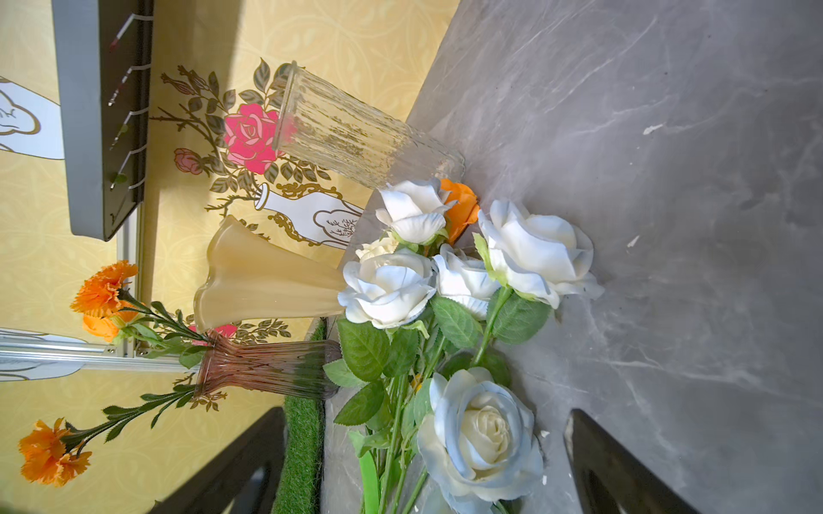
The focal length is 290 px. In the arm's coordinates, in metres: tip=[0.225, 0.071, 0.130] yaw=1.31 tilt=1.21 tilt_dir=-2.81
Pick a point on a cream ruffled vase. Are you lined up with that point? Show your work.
Cream ruffled vase: pixel (258, 285)
Spot straight below the gripper: (619, 414)
Gap right in the picture ~ -0.315 m
Gap up in the picture ~ 0.127 m
Picture right, in the arm's axes = (cos(yaw), sin(yaw)) = (cos(1.31), sin(1.31)) = (0.258, 0.966)
Picture up, in the arm's axes = (-sin(yaw), cos(yaw)) = (-0.966, 0.258)
Move = gap right * picture right + gap up * picture up = -0.315 * (0.258, 0.966) + 0.127 * (-0.966, 0.258) = (-0.204, -0.272) m
Target = tip + move = (0.225, 0.071) + (-0.204, -0.272) = (0.021, -0.201) m
Distance to move = sqrt((-0.204)**2 + (-0.272)**2) = 0.340 m
Lined up (within 0.02 m)? 0.340 >= 0.02, so no
